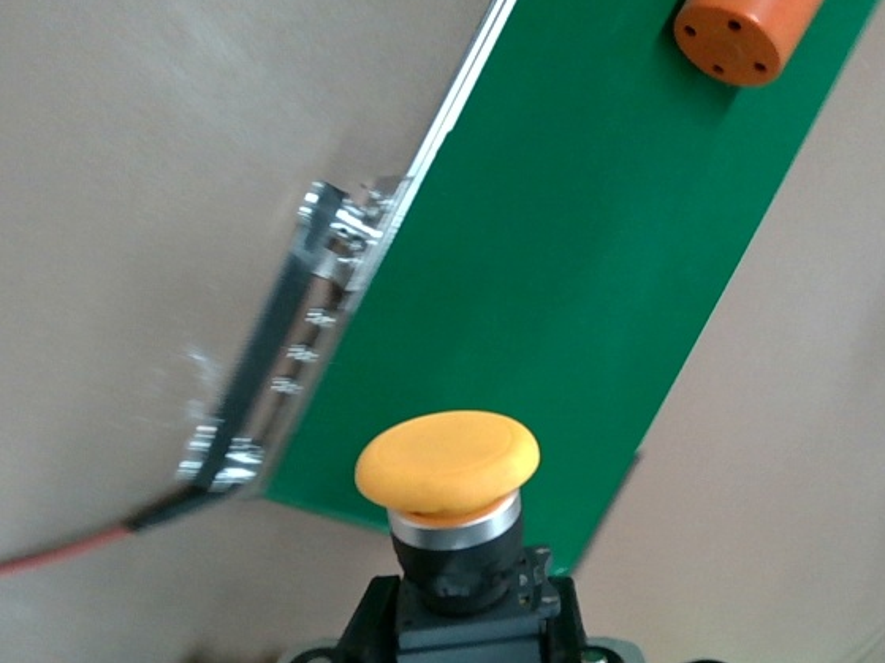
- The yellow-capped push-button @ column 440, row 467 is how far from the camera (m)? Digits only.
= 0.124
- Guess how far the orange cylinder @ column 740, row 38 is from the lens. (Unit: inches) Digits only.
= 8.7
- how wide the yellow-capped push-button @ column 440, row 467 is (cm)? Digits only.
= 3.8
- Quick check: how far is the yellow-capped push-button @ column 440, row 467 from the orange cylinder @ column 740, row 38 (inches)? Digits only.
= 7.7
